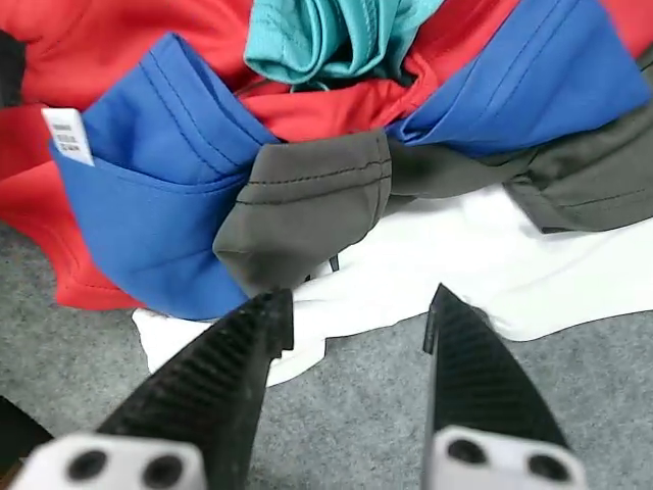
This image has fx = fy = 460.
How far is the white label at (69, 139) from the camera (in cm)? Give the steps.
True size: about 1.8 cm
Edge pixels: (59, 108), (76, 161)
Size in the image = sqrt((76 - 59)^2 + (161 - 108)^2) = 56 px
Depth = focal length * true size / size in the image = 460 * 1.8 / 56 = 14.8 cm
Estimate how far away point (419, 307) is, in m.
0.243
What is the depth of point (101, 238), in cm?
16.9
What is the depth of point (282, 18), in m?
0.153
